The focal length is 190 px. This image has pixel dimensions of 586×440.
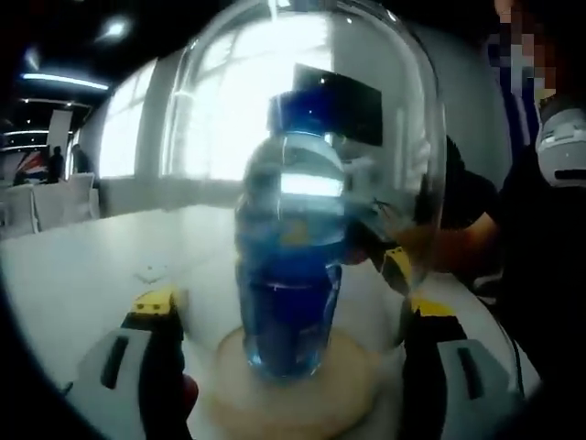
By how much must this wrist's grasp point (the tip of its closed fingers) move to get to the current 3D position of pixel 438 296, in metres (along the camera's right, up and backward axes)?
(0.263, -0.104, -0.140)

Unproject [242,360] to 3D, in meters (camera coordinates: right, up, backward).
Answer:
(-0.053, -0.141, -0.140)

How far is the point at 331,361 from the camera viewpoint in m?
0.148

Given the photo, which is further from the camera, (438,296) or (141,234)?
(141,234)

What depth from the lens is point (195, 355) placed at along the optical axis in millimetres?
140

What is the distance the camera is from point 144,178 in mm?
1798

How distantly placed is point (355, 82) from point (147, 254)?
127.8 centimetres

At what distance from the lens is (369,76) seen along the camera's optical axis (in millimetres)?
1115

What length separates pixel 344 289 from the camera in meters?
0.320

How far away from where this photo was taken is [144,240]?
17.07 inches

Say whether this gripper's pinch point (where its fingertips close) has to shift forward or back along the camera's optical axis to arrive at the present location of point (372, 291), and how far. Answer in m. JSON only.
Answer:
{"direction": "forward", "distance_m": 0.188}

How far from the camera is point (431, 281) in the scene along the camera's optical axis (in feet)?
1.060

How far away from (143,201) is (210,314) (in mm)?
2459

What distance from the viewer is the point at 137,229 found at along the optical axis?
1.695 feet

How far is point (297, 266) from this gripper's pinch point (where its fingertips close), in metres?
0.048

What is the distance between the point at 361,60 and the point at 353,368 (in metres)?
1.718

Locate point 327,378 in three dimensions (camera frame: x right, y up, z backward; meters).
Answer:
(0.027, -0.149, -0.127)

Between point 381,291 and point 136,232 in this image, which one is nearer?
point 381,291

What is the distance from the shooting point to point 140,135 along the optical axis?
1.731 metres

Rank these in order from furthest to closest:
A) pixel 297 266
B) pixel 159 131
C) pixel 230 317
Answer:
1. pixel 159 131
2. pixel 230 317
3. pixel 297 266

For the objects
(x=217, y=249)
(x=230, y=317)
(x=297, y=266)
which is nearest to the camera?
(x=297, y=266)

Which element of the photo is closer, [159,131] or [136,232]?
[136,232]

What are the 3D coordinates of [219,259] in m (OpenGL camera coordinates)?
(-0.178, -0.105, -0.405)

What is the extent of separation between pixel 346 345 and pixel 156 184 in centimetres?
234.2

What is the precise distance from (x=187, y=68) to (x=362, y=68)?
6.055 ft

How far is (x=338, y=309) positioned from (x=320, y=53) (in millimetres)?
1731

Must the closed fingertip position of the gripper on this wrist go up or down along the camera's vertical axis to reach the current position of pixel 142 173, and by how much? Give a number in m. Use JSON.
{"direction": "up", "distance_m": 0.542}
